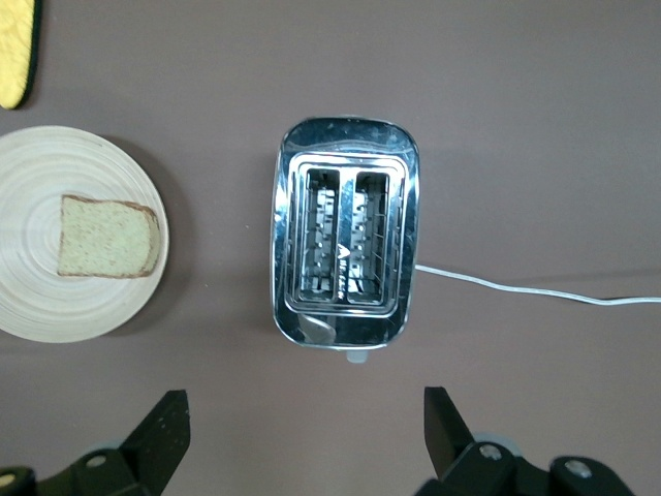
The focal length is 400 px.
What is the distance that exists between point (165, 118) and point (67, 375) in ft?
1.406

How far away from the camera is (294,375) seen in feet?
2.033

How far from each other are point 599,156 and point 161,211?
650 millimetres

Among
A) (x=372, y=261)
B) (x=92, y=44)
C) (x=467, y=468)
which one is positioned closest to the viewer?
(x=467, y=468)

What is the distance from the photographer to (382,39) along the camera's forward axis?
1.894 ft

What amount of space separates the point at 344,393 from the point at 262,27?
1.840ft

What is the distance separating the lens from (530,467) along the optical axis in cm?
10.7

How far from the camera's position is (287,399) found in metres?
0.623

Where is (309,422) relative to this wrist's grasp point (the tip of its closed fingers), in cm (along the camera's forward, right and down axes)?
(46.2, -2.6, 21.1)

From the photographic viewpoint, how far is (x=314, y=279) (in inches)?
19.80

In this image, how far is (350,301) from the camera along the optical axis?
0.434 metres

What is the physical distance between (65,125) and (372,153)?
0.482 metres

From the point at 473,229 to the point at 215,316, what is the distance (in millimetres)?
414

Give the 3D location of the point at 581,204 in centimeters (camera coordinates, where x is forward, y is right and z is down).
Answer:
(59.7, 37.5, -6.9)

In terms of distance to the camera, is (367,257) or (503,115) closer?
(367,257)

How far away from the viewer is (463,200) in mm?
597

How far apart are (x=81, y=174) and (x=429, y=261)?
0.526 meters

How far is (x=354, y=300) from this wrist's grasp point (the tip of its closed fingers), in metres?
0.276

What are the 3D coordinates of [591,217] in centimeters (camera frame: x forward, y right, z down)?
(59.9, 39.0, -4.9)

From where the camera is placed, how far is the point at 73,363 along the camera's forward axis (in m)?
0.621

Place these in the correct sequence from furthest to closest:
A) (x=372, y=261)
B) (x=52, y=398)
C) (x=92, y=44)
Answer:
1. (x=52, y=398)
2. (x=92, y=44)
3. (x=372, y=261)

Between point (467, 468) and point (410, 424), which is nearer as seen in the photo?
point (467, 468)

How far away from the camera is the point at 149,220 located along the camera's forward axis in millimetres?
569

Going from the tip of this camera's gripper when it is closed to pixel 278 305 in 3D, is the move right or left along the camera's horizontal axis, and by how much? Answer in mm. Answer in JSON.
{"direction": "left", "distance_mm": 48}

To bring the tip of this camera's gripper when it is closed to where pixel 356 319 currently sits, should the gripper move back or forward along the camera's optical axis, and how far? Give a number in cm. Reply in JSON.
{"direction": "forward", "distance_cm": 26.2}

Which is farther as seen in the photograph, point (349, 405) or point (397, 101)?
point (349, 405)

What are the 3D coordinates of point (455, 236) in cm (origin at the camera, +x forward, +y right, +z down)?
(60.1, 18.5, -2.0)
